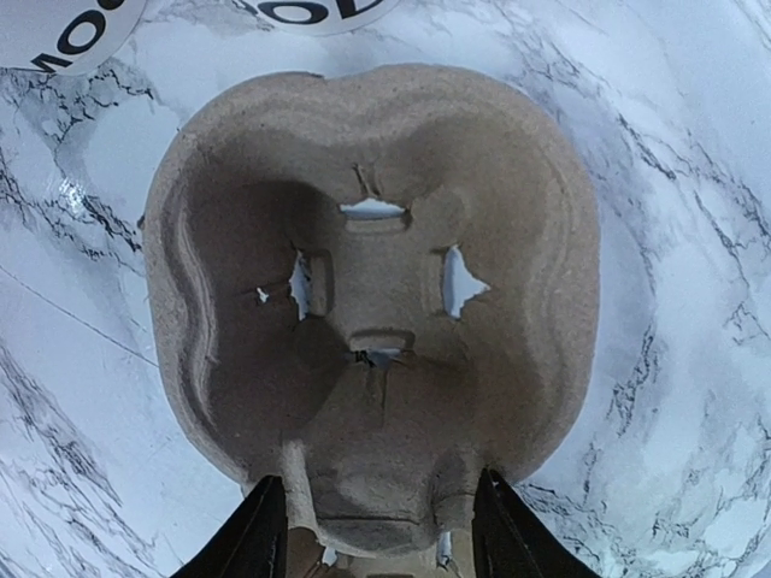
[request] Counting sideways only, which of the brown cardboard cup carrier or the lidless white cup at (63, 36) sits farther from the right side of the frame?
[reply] the lidless white cup
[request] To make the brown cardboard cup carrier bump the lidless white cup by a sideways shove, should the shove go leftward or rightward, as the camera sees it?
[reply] leftward
